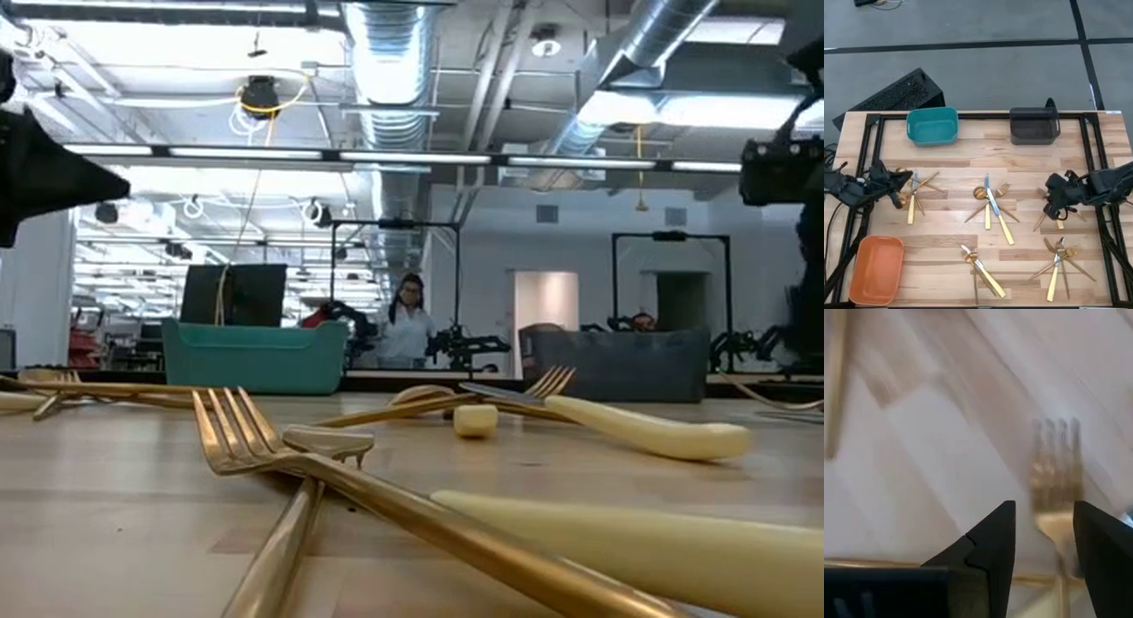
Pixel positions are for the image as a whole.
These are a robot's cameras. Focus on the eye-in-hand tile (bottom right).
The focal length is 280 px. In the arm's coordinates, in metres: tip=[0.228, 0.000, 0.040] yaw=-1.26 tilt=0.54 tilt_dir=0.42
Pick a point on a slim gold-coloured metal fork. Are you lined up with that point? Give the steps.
Slim gold-coloured metal fork: pixel (1054, 476)
Going straight down, the gripper lands at: (1044, 512)
Gap right in the picture ≈ 0.006 m
Gap up in the picture ≈ 0.020 m
Picture right, in the arm's axes = (cos(yaw), sin(yaw)) = (cos(-1.26), sin(-1.26)) = (0.306, -0.952)
Picture up, in the arm's axes = (-sin(yaw), cos(yaw)) = (0.952, 0.306)
Move = gap right × picture right + gap up × picture up = 0.006 × (0.306, -0.952) + 0.020 × (0.952, 0.306) = (0.021, 0.000) m
Goal = tip + move = (0.228, 0.000) + (0.021, 0.000) = (0.249, 0.000) m
Distance to move = √(0.021² + 0.000²) = 0.021 m
Lined up (within 0.02 m)? 0.021 ≥ 0.02, so no
